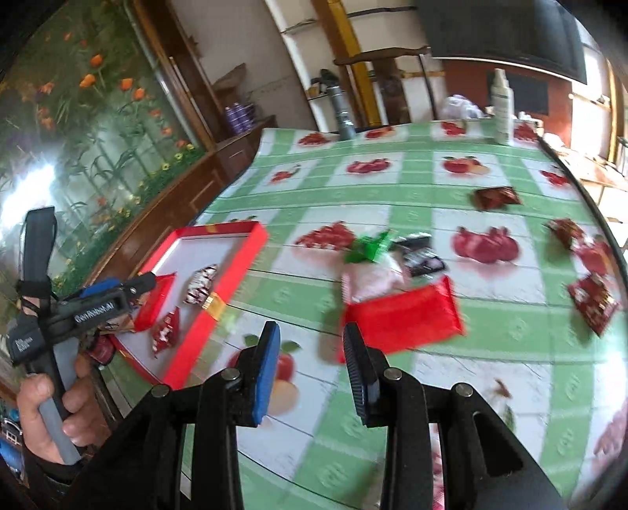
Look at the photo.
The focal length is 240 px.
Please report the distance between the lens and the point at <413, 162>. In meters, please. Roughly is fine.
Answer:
0.39
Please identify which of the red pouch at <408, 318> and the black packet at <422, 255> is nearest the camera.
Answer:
red pouch
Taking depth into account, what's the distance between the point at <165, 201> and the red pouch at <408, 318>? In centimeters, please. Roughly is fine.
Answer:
125
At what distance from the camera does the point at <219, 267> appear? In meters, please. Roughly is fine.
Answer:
0.34
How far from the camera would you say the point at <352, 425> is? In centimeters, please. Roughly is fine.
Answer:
16
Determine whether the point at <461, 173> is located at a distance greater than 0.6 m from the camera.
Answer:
Nope
